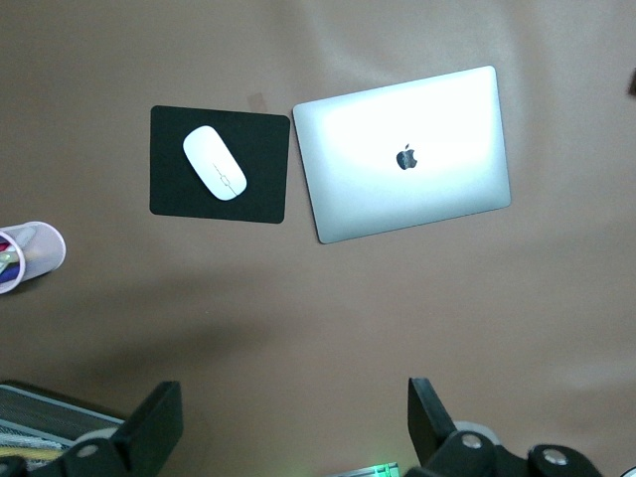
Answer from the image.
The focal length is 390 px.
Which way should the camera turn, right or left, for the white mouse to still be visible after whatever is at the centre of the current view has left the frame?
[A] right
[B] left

B

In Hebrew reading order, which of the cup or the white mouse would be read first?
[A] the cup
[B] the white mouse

B

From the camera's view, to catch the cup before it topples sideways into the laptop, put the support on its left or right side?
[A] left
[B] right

B

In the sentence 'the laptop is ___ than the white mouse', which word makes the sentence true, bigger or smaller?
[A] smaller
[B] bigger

B

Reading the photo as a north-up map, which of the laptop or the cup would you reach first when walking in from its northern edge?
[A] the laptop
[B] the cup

A

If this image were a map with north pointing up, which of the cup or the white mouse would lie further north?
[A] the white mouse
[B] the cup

A

